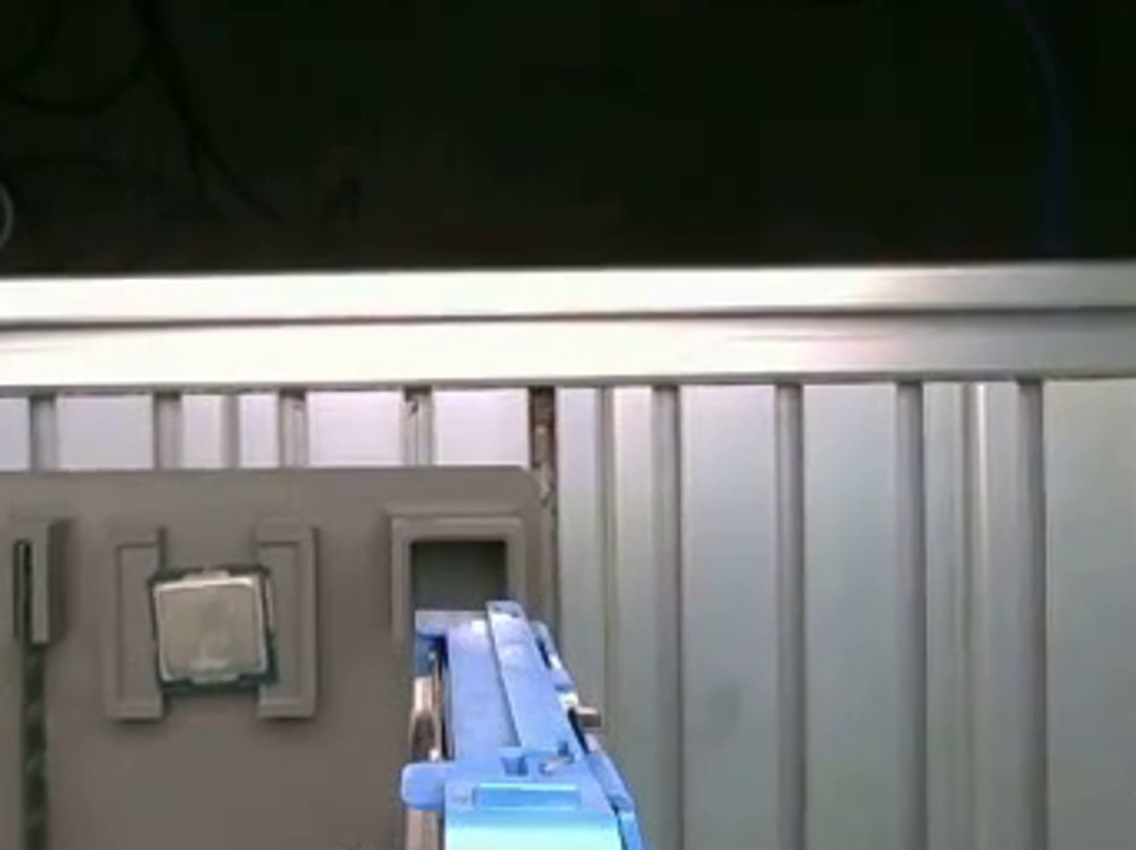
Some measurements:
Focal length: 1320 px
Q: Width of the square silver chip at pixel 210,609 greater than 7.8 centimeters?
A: No.
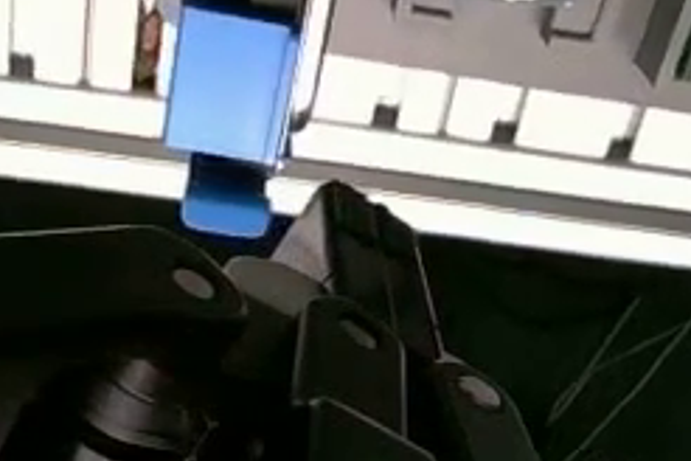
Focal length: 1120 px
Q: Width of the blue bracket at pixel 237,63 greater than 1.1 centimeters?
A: Yes.
